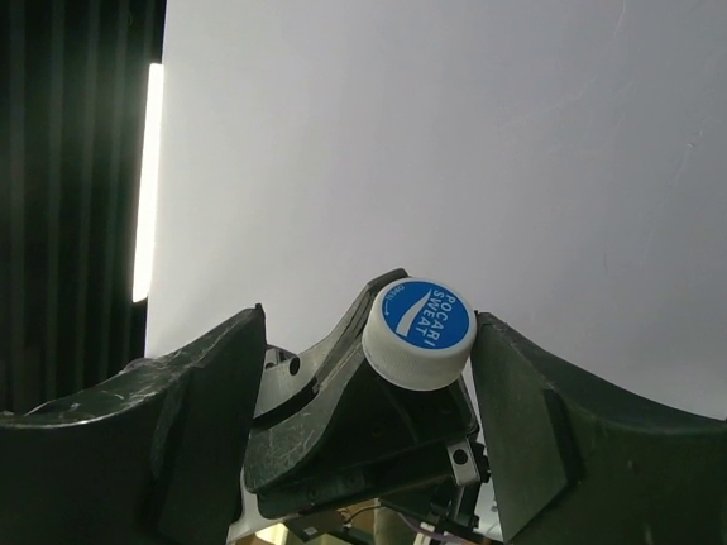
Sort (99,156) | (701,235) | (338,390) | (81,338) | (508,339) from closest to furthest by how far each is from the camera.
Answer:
1. (508,339)
2. (338,390)
3. (701,235)
4. (99,156)
5. (81,338)

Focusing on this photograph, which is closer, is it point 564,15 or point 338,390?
point 338,390

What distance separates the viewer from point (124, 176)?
2960 mm

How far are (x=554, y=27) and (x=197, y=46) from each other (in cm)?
50.2

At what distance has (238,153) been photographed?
756 millimetres

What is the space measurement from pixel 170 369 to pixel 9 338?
10.558 feet

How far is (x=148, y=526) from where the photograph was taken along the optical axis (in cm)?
7.6

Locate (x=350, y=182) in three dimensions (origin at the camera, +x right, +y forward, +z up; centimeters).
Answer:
(-1.8, 71.8, 13.0)

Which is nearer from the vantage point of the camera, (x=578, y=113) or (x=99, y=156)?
(x=578, y=113)

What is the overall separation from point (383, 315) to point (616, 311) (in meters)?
0.623

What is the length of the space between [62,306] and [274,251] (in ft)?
8.695

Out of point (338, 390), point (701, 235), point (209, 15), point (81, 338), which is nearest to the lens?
point (338, 390)

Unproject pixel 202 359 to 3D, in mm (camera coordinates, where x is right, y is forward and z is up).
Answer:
(-32, 100, -18)

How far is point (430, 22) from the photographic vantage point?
63.0 centimetres

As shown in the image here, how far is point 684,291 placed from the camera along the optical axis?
2.050 feet

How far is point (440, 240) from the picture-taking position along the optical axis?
0.703m

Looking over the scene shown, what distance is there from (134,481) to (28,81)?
9.865 ft

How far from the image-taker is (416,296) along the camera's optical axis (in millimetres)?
140

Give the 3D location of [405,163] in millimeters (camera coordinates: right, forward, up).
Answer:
(58, 688, 152)

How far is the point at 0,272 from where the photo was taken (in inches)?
100.90

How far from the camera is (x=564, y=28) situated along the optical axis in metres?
0.588

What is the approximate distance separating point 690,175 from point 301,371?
593 millimetres

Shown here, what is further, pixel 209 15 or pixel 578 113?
pixel 209 15
